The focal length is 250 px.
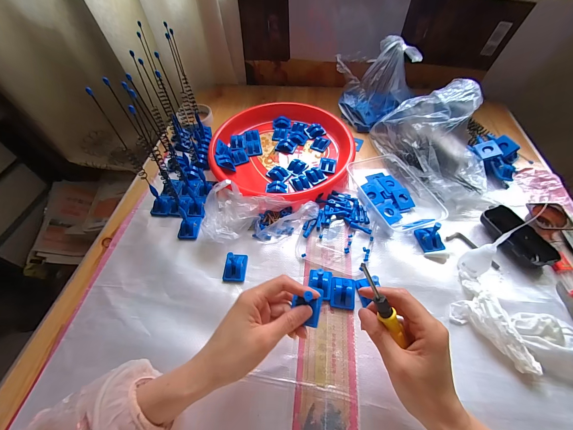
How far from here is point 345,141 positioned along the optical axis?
0.55m

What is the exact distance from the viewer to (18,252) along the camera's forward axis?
0.97 m

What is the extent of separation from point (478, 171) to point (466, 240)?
148 millimetres

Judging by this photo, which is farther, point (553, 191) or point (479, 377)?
point (553, 191)

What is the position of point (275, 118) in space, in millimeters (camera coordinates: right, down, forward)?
(-27, -237, 625)

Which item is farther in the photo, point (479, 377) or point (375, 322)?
point (479, 377)

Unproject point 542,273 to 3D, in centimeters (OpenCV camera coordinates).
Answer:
(39.2, 8.9, 38.9)

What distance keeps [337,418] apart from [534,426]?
22.1cm

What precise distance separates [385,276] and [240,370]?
0.25 m

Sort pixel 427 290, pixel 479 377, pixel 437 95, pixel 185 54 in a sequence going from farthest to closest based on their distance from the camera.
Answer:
pixel 185 54
pixel 437 95
pixel 427 290
pixel 479 377

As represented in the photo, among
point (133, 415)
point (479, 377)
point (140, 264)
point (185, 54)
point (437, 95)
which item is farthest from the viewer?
point (185, 54)

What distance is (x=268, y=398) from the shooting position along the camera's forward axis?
11.98 inches

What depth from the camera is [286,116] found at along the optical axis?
2.046 ft

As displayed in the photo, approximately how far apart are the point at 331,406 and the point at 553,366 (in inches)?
10.82

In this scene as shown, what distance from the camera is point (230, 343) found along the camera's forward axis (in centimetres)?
24.4

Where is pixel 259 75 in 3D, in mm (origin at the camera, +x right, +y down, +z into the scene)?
(-83, -419, 765)

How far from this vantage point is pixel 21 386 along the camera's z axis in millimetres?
321

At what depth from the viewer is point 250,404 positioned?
0.980 feet

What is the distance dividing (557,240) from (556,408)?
25.7 centimetres

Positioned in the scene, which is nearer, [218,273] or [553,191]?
[218,273]

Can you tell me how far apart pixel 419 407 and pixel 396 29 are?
2.525 ft

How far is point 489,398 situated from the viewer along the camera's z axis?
29.9 cm

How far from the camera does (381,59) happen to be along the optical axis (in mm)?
540
